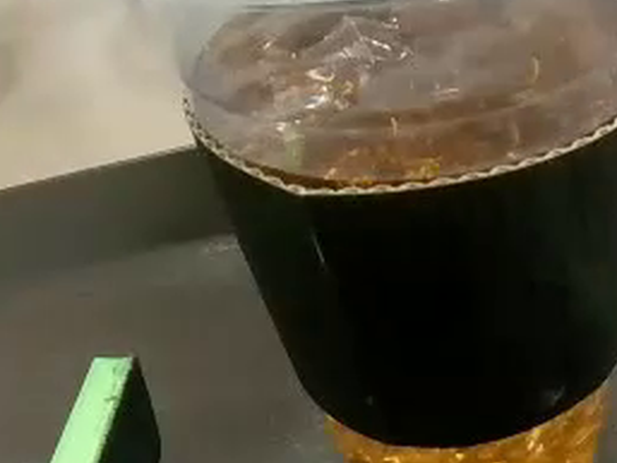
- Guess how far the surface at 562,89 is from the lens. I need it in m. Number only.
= 0.100
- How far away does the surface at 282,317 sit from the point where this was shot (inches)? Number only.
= 5.6
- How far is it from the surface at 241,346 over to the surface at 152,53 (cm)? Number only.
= 21.3
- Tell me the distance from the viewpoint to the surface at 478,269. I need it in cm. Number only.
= 11.6
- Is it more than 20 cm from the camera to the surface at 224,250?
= yes
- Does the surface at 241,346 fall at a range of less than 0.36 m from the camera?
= yes
